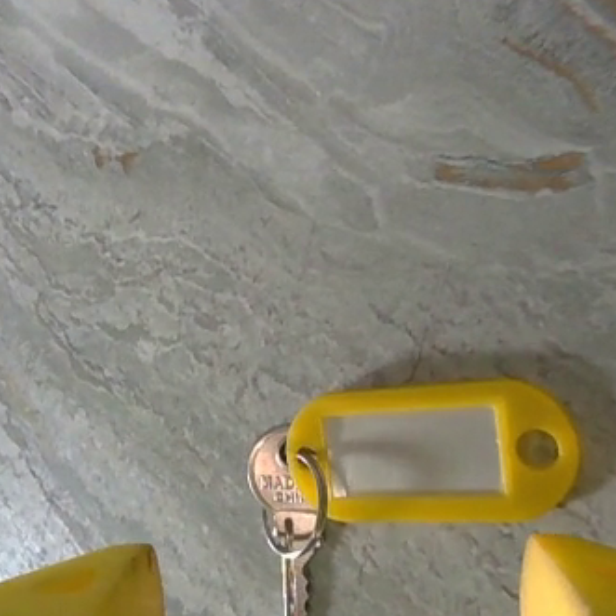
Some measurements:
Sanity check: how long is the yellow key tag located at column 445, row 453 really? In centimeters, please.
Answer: About 4.8 centimeters
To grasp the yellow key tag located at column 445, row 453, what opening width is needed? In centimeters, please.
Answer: About 2.2 centimeters
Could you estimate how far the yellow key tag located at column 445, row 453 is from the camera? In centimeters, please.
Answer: About 11.6 centimeters
